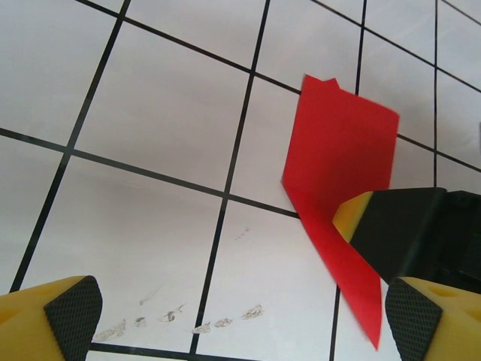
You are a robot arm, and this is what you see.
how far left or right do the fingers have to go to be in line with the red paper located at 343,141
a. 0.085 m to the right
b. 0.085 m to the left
a. 0.085 m to the right
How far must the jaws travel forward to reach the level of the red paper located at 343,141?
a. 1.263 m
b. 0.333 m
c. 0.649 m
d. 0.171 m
d. 0.171 m
